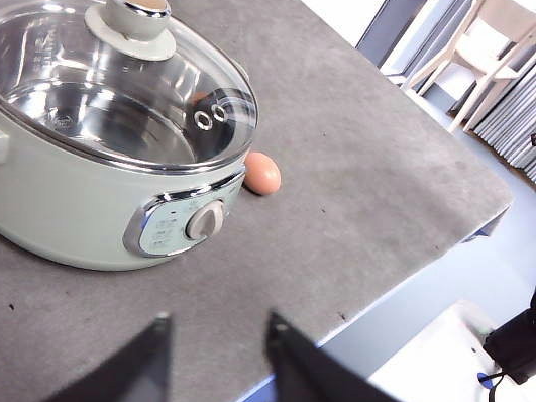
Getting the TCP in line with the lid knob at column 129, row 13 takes 63 mm left and 105 mm up.
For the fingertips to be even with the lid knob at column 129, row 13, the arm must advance 241 mm.
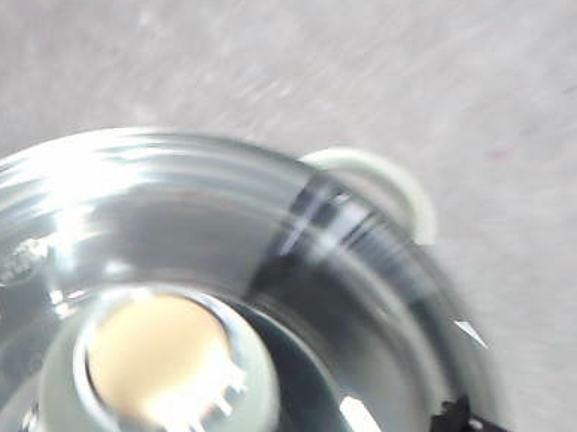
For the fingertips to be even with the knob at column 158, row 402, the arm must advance 47 mm.
